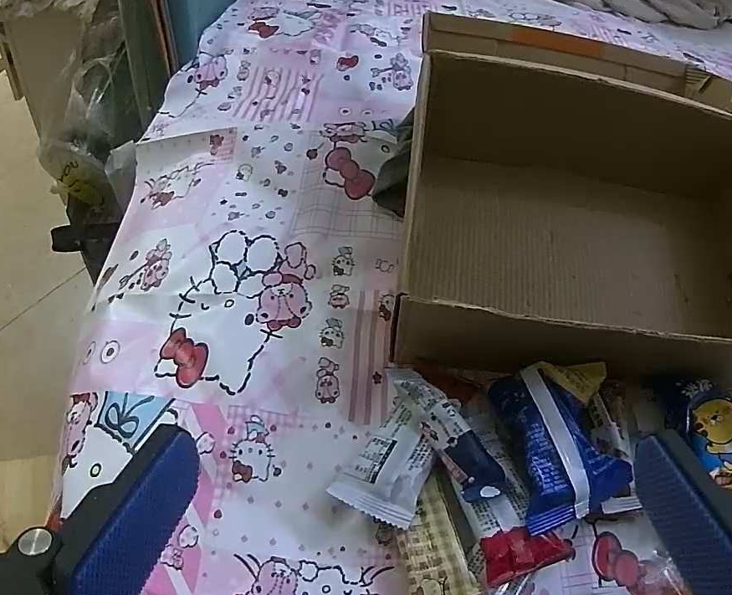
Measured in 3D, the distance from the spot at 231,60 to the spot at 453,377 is 45.6 centimeters.
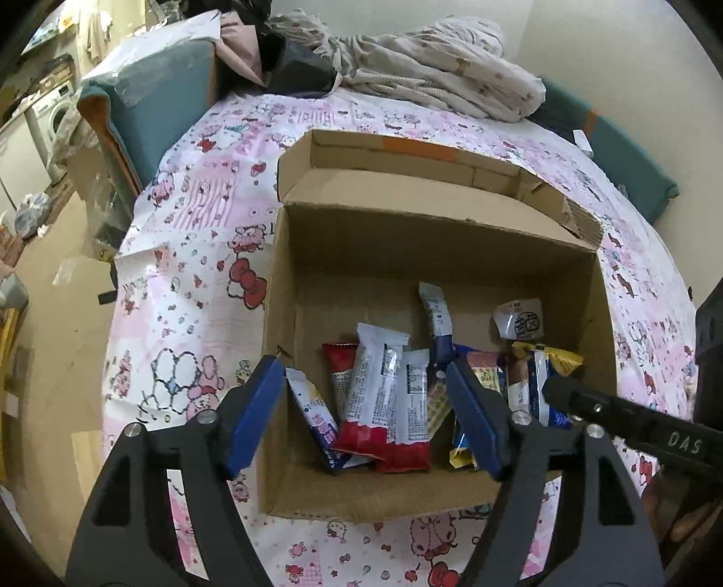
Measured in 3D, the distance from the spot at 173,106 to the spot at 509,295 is 62.4 centimeters.
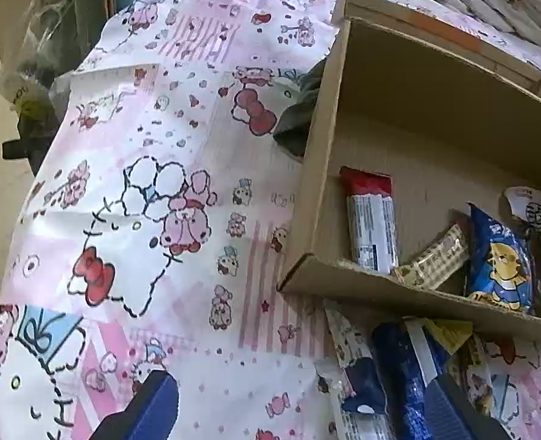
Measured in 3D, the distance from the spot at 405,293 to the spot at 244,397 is 11.6 centimeters.
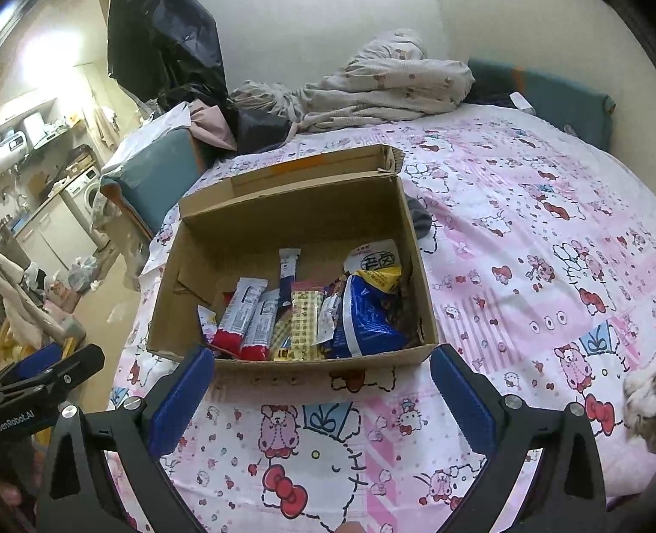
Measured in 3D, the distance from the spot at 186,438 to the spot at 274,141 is 95.8 centimeters.
